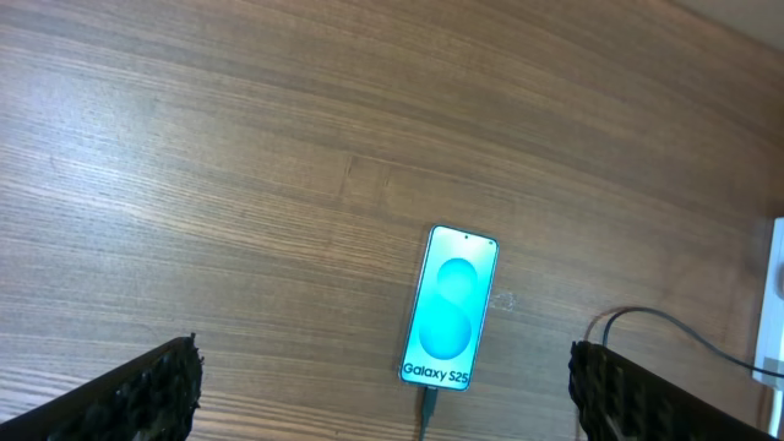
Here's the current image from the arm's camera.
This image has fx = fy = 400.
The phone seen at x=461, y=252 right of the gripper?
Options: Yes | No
Yes
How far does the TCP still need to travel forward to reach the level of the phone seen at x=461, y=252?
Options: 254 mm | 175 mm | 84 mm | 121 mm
254 mm
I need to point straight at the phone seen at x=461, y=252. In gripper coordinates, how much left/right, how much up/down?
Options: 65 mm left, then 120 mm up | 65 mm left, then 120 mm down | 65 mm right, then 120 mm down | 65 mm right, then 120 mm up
65 mm right, then 120 mm down
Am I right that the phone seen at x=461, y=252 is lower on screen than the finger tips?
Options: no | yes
no
